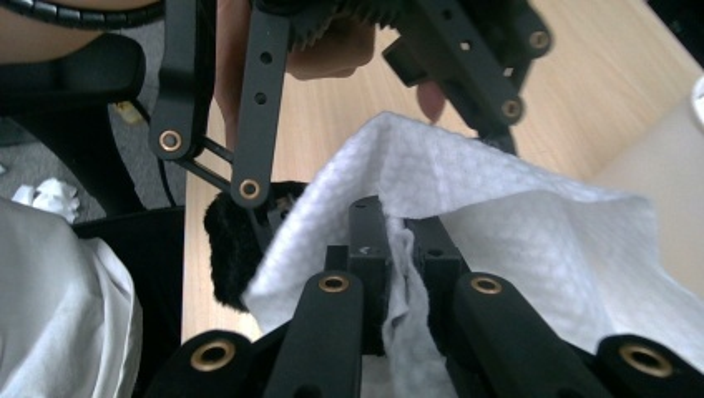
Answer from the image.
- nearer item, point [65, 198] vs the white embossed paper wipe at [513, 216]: the white embossed paper wipe at [513, 216]
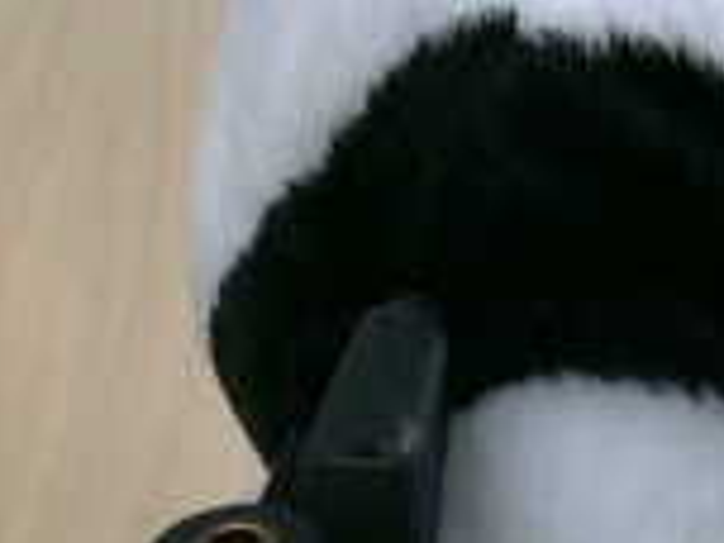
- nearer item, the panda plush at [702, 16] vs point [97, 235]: the panda plush at [702, 16]
